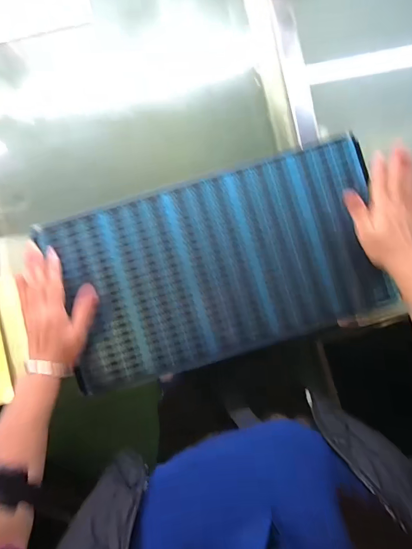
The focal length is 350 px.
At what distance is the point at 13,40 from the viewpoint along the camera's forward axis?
1.623ft

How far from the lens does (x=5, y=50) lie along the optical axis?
0.49 m

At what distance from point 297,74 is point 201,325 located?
0.39 m

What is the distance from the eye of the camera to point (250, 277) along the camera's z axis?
19.93 inches

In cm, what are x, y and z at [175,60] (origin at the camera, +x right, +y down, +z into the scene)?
(-4.6, -32.1, 51.8)

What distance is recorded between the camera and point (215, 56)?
518mm

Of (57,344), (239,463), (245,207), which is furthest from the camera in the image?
(245,207)

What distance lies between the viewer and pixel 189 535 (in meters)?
0.23

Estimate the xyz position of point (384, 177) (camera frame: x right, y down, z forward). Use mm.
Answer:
(245, -133, 474)

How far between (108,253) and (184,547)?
370mm

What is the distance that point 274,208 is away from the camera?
19.88 inches

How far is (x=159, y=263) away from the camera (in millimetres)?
503

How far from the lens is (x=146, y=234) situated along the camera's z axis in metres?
0.50

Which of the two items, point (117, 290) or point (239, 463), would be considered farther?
point (117, 290)

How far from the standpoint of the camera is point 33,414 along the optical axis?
41.2 centimetres

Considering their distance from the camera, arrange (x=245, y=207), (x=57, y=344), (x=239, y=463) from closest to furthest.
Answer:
(x=239, y=463)
(x=57, y=344)
(x=245, y=207)

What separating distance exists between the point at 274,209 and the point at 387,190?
154 mm

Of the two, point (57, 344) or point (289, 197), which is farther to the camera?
point (289, 197)

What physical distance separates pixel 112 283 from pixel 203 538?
0.35 metres

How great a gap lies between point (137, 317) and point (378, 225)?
0.36m

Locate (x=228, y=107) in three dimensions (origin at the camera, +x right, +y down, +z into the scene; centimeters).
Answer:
(3.3, -24.5, 50.6)

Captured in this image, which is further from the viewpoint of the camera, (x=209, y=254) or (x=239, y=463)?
(x=209, y=254)

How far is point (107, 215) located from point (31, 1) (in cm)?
32.9
